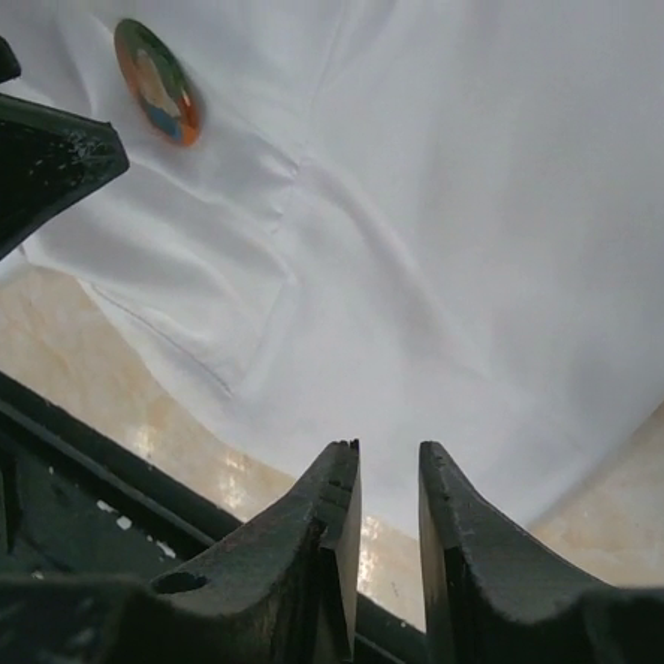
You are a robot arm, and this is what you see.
**Tell me how much farther the gripper must advance to line up with the fabric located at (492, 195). In cm, please. Digits only.**
8

**How far does the TCP still need to travel forward to reach the level of the tiny round orange-rimmed pale brooch, in cm? Digits only.**
15

**Is the fabric left or right of the robot hand?**
right

**How far sideways must you move the gripper to be aligned with the tiny round orange-rimmed pale brooch, in cm? Digits only. Positive means right.**
-8

